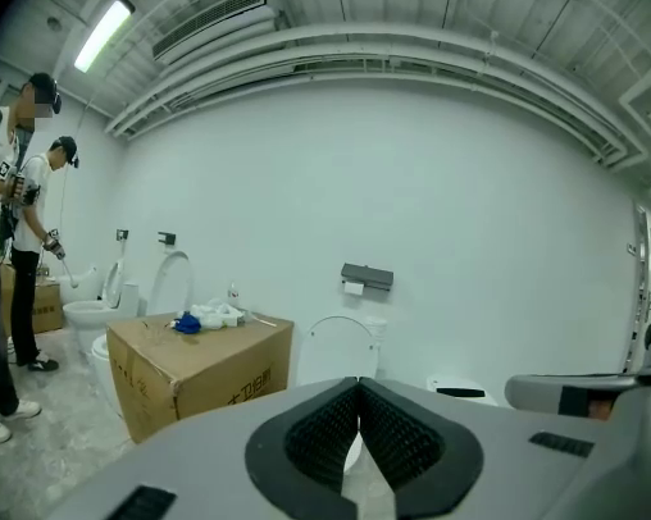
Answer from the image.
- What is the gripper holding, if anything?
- Nothing
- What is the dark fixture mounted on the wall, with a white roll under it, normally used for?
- Holding toilet paper
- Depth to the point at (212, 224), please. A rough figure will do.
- 1471 mm
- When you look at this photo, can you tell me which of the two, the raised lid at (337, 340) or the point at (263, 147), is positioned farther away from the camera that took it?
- the point at (263, 147)
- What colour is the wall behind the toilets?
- The wall is white.
